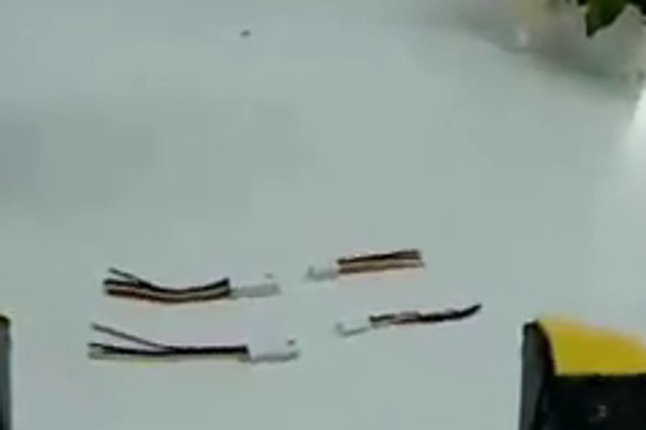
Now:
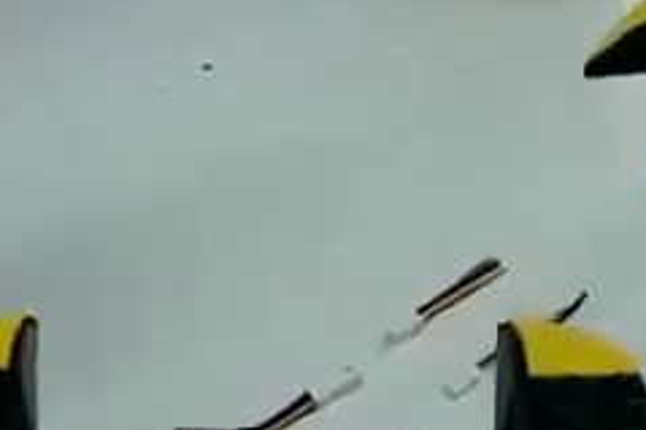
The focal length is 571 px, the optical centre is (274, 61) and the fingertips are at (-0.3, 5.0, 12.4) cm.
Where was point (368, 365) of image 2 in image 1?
[287, 284]
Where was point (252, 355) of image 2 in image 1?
[195, 241]
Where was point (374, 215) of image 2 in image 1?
[336, 185]
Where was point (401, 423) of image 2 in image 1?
[291, 332]
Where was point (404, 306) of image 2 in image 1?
[330, 255]
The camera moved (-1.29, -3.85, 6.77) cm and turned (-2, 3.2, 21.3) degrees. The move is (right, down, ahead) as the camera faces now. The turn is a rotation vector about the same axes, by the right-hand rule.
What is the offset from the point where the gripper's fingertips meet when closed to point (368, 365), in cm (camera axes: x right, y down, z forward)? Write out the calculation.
In image 1: (287, 284)
Lens distortion: too large to triangulate
Depth ≈ 24.3 cm
Right of the camera ≈ 4.5 cm
Down from the camera ≈ 14.5 cm
From the fingertips = (right, down, depth) - fingertips = (4.5, 14.5, 24.3) - (-0.3, 5.0, 12.4) = (4.8, 9.5, 11.9) cm
Between the fingers? no
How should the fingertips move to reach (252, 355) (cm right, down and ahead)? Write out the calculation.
In image 1: (195, 241)
Lens distortion: too large to triangulate
Depth ≈ 25.7 cm
Right of the camera ≈ -1.1 cm
Down from the camera ≈ 14.6 cm
From the fingertips = (right, down, depth) - fingertips = (-1.1, 14.6, 25.7) - (-0.3, 5.0, 12.4) = (-0.8, 9.6, 13.3) cm
Between the fingers? no
